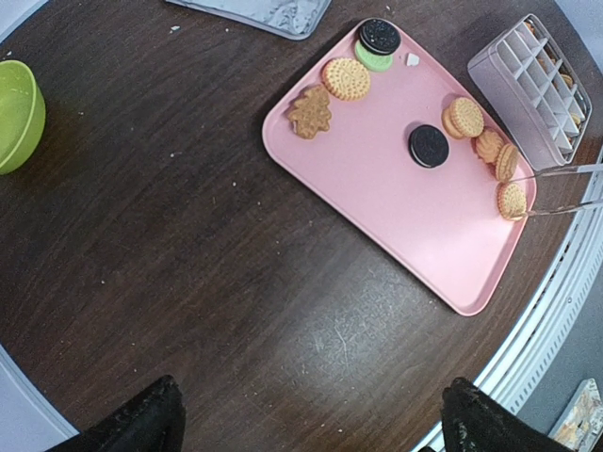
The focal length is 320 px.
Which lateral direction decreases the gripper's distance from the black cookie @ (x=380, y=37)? right
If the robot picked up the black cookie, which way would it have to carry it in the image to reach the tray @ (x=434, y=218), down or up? down
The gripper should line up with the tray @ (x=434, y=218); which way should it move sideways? right
